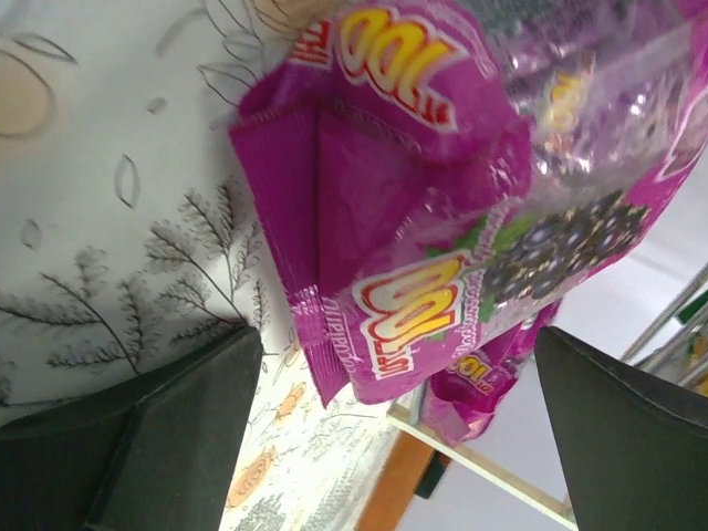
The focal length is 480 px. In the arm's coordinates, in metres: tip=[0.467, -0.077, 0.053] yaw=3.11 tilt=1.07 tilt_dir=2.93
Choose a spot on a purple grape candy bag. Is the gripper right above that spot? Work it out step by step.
Purple grape candy bag: pixel (450, 198)
Where the gripper would land: (399, 330)
Gap right in the picture ~ 0.005 m
Gap up in the picture ~ 0.064 m
Picture right, in the arm's axes = (cos(yaw), sin(yaw)) = (cos(3.11), sin(3.11)) = (-1.000, 0.032)
Picture up, in the arm's axes = (-sin(yaw), cos(yaw)) = (-0.032, -1.000)
Move = gap right * picture right + gap up * picture up = 0.005 * (-1.000, 0.032) + 0.064 * (-0.032, -1.000) = (-0.007, -0.064) m
New position = tip + move = (0.467, -0.077) + (-0.007, -0.064) = (0.460, -0.141) m
Length of the move = sqrt((-0.007)**2 + (-0.064)**2) = 0.064 m
Lined up (within 0.02 m)? 0.064 >= 0.02, so no
